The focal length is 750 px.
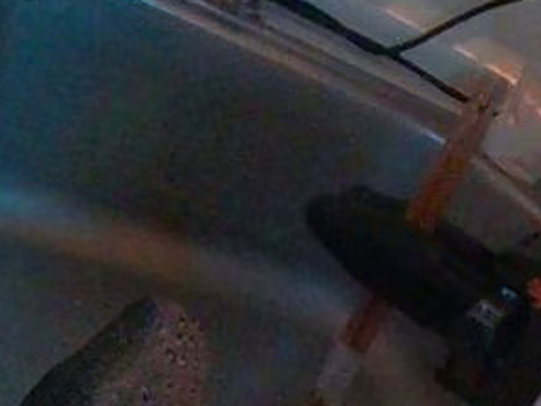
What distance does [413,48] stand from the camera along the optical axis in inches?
23.75

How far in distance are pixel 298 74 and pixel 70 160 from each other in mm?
155

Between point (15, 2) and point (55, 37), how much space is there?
0.028 metres

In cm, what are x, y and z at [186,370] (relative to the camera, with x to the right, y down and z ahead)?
(-1.0, 2.1, 9.1)

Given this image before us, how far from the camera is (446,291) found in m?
0.208

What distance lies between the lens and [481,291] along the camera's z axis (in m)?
0.202

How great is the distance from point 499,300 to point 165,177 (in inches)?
13.35

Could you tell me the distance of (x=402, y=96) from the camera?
550 mm

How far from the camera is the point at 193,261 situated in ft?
1.758

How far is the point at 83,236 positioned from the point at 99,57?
116mm

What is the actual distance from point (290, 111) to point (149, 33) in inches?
4.16

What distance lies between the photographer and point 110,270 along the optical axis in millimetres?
495

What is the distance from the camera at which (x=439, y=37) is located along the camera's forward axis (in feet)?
1.983

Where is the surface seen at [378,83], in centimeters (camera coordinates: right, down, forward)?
(7.9, -8.6, 53.9)

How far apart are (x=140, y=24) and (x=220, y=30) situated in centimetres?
5.0

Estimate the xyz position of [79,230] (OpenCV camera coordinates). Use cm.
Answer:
(-12.2, 1.9, 49.4)

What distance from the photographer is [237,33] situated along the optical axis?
18.87 inches

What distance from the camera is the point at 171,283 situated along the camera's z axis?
51.8 centimetres
